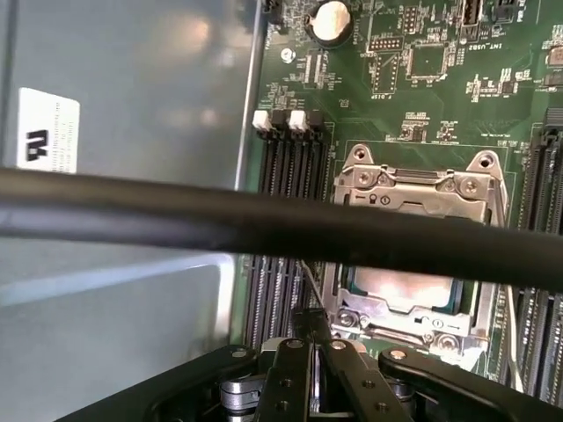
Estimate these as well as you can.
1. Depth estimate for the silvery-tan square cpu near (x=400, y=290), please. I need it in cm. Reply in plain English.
The silvery-tan square cpu near (x=400, y=290) is at a depth of 15.8 centimetres.
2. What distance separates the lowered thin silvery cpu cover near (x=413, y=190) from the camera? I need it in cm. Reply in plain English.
Along the camera's viewing axis, the lowered thin silvery cpu cover near (x=413, y=190) is 15.8 centimetres out.
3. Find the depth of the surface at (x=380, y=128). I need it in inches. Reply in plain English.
The camera is separated from the surface at (x=380, y=128) by 6.7 inches.
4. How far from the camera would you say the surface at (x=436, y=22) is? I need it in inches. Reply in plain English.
Relative to the camera, the surface at (x=436, y=22) sits at a depth of 6.3 inches.
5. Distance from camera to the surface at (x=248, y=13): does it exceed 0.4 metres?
No.
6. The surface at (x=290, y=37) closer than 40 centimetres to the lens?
Yes.
